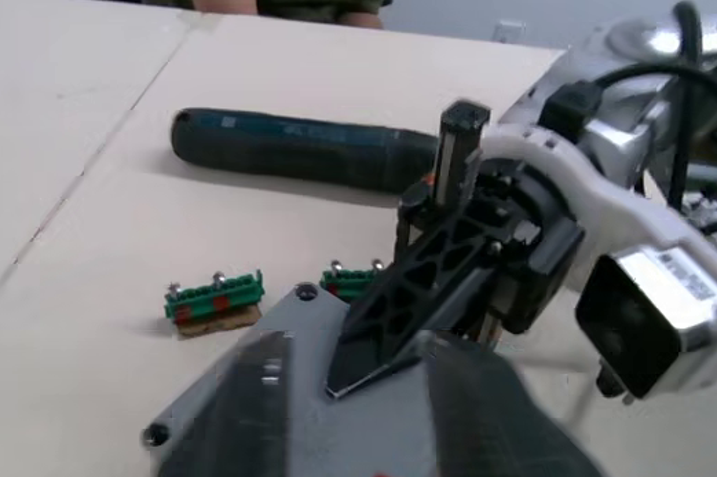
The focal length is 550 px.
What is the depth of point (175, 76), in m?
0.46
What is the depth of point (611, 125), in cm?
19.6
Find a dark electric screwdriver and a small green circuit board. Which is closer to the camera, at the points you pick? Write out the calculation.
Dark electric screwdriver: at (241, 142), depth ≈ 34.7 cm
Small green circuit board: at (204, 301), depth ≈ 26.3 cm
Comparison: 26.3 < 34.7
Closer: small green circuit board
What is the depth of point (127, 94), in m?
0.43
